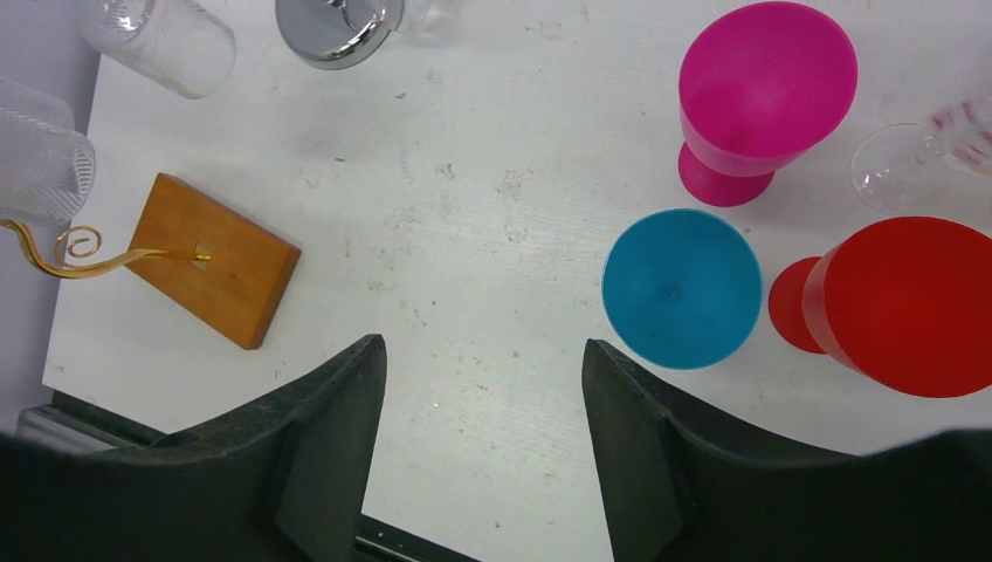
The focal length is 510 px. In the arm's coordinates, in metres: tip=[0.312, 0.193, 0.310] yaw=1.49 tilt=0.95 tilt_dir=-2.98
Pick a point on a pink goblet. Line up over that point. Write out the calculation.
Pink goblet: at (770, 64)
Spot straight below the gripper: (600, 315)
Gap right in the picture ≈ 0.106 m
Gap up in the picture ≈ 0.135 m
Picture right, in the arm's axes = (cos(yaw), sin(yaw)) = (cos(1.49), sin(1.49)) = (0.081, 0.997)
Picture up, in the arm's axes = (-sin(yaw), cos(yaw)) = (-0.997, 0.081)
Move = gap right × picture right + gap up × picture up = 0.106 × (0.081, 0.997) + 0.135 × (-0.997, 0.081) = (-0.126, 0.117) m
Target = tip + move = (0.312, 0.193) + (-0.126, 0.117) = (0.186, 0.310) m
Distance to move = √((-0.126)² + 0.117²) = 0.172 m
Lined up before moving (within 0.02 m)? 0.172 ≥ 0.02, so no
